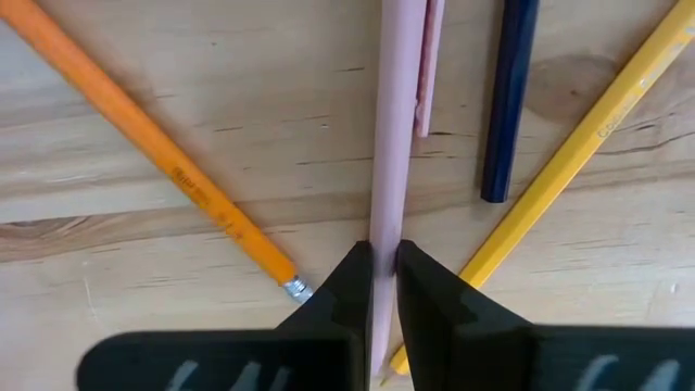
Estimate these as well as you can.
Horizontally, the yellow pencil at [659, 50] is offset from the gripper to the right.
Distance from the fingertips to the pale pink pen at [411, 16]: 0.067 m.
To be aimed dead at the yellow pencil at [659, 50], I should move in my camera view up.
